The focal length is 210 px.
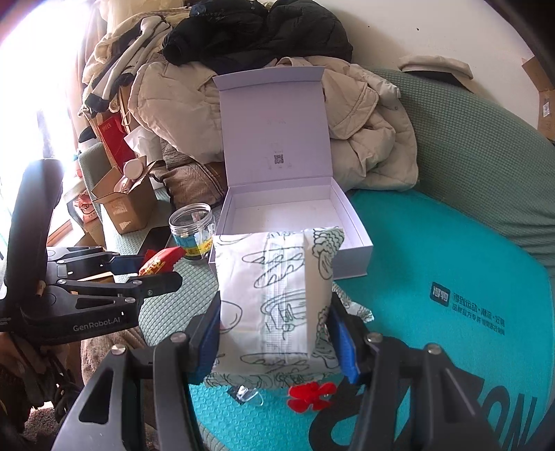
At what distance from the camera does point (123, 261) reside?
0.166m

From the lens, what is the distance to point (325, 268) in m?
0.105

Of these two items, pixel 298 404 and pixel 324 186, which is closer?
pixel 298 404

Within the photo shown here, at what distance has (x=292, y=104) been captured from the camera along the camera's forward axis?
1.264 ft

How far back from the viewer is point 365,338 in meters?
0.076

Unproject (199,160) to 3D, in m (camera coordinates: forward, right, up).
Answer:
(0.432, -0.169, 0.179)

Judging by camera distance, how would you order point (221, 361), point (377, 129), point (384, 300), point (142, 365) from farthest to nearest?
point (377, 129)
point (384, 300)
point (221, 361)
point (142, 365)

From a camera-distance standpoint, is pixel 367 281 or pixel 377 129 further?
pixel 377 129

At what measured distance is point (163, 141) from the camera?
47.8 cm

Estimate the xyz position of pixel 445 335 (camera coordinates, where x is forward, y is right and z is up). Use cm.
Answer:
(20.6, 24.1, -13.5)

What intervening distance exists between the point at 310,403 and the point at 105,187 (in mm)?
602

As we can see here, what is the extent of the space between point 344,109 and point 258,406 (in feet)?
1.987

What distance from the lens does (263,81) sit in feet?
1.186

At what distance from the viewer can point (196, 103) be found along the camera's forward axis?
387mm

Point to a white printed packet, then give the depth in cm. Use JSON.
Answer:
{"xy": [274, 295], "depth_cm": 9.8}

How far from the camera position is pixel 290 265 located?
0.101 m

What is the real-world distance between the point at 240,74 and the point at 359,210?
377 millimetres

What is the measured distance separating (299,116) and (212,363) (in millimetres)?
451
